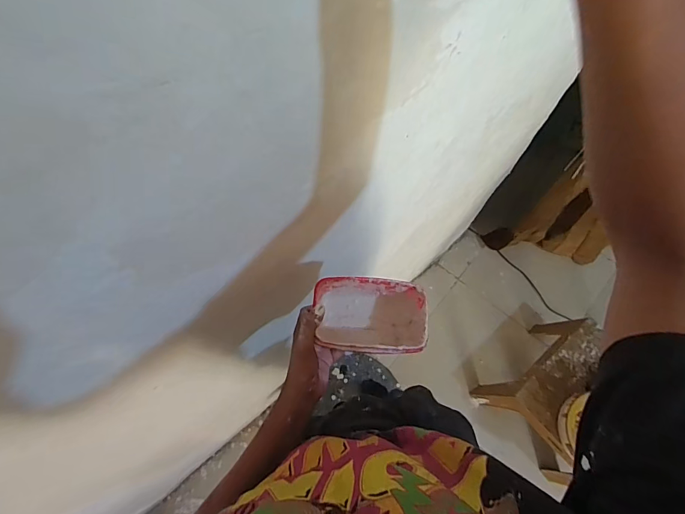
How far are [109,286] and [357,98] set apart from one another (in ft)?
0.952

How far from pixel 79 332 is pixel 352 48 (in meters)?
0.355

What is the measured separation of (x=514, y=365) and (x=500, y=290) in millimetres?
382

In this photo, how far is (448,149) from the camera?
74.7 cm

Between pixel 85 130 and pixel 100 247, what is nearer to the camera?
pixel 85 130

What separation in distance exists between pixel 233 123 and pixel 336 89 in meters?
0.107

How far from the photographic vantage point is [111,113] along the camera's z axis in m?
0.224

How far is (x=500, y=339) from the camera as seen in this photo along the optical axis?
6.414 feet

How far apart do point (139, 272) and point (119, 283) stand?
0.058 ft

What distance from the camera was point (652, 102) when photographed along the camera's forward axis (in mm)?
203

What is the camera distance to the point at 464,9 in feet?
1.329

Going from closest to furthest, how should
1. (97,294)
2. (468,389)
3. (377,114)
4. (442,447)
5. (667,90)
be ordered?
(667,90) → (97,294) → (442,447) → (377,114) → (468,389)

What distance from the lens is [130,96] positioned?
8.79 inches

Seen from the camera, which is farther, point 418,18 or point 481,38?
point 481,38

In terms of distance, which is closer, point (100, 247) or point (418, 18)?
point (100, 247)

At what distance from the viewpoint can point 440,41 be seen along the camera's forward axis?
427mm

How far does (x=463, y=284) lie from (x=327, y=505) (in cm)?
188.5

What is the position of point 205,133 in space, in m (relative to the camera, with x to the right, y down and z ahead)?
(-0.102, -0.092, 0.290)

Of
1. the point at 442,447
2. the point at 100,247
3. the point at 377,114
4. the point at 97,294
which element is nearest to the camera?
the point at 100,247

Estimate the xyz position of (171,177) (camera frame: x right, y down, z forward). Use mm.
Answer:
(-131, -61, 297)

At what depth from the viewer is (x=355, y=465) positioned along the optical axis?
14.04 inches

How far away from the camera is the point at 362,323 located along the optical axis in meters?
0.597

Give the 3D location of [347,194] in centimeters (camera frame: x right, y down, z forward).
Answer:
(0.7, -9.1, 56.3)
